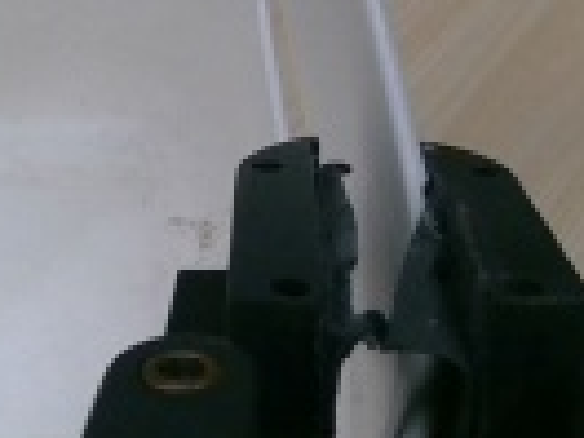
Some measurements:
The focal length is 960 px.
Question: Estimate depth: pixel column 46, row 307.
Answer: approximately 238 millimetres

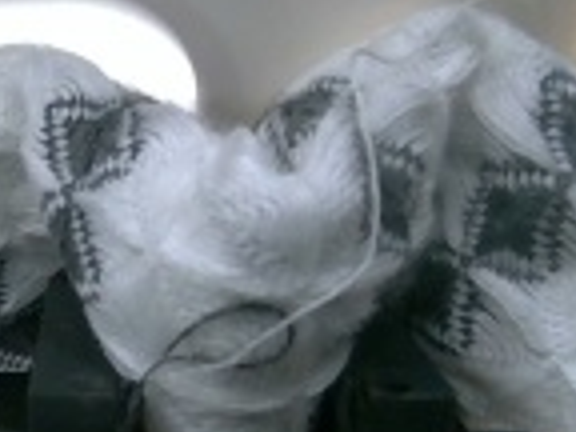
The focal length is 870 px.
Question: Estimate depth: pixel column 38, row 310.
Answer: approximately 85 millimetres

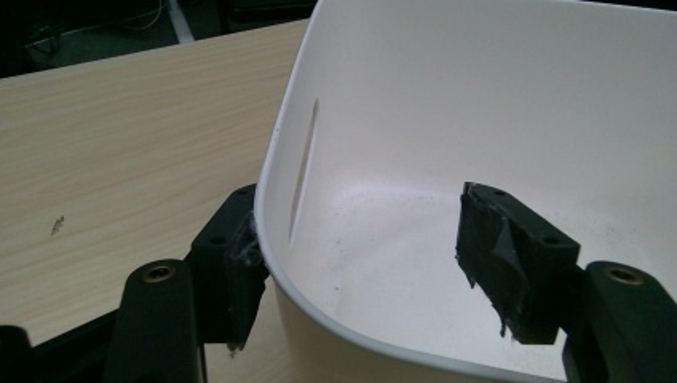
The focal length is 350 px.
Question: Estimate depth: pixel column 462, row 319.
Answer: approximately 209 millimetres

